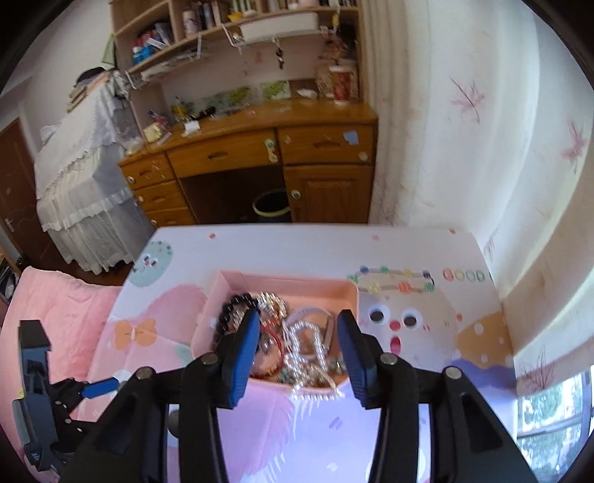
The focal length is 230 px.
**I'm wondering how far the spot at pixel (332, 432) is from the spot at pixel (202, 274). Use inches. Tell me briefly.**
~11.6 in

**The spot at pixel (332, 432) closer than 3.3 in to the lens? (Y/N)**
N

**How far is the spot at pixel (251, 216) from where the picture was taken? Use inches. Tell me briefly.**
54.1 in, roughly.

